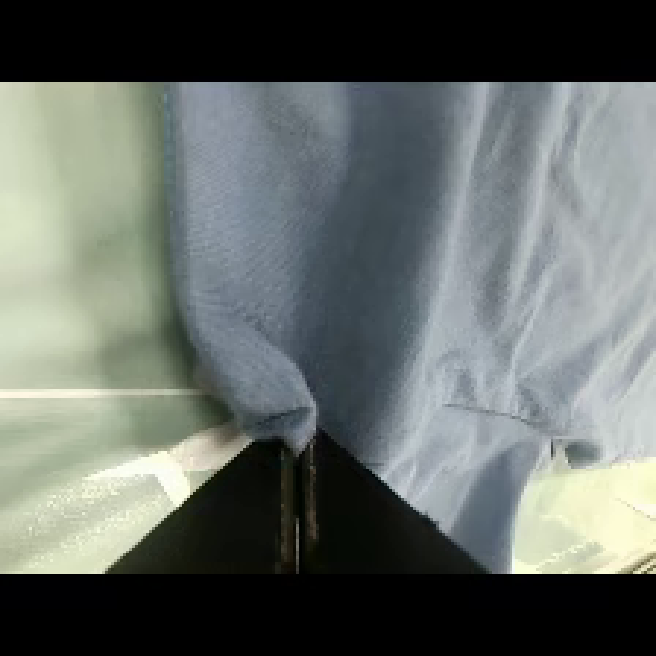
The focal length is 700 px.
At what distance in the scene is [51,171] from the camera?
113 millimetres

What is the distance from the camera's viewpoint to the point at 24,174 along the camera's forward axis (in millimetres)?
111

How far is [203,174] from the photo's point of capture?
0.128 metres

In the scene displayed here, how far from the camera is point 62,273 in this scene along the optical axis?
12.1 cm

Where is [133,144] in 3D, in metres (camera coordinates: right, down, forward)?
(-0.029, -0.033, 0.120)

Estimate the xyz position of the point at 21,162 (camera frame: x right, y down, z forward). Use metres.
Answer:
(-0.045, -0.028, 0.111)

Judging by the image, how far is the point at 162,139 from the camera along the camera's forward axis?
12.3cm

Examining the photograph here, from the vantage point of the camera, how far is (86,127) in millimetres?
114

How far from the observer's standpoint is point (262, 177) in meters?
0.136

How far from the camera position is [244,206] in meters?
0.135

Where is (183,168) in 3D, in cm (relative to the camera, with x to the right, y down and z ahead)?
(-2.2, -3.1, 12.6)

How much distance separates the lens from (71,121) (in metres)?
0.113
